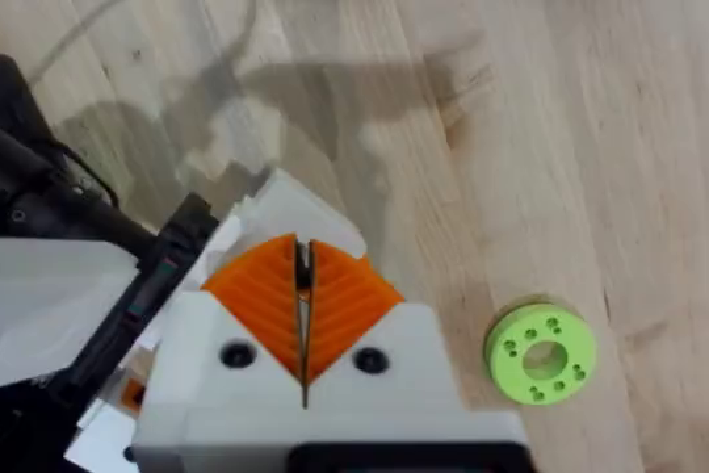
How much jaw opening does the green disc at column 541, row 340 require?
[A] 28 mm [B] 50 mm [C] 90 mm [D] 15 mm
C
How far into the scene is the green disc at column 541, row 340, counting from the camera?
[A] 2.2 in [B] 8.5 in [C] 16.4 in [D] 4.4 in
C
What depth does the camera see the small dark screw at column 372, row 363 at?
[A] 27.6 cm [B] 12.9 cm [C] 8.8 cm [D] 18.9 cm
B
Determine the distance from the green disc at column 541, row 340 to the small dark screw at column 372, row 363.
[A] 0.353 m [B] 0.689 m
A
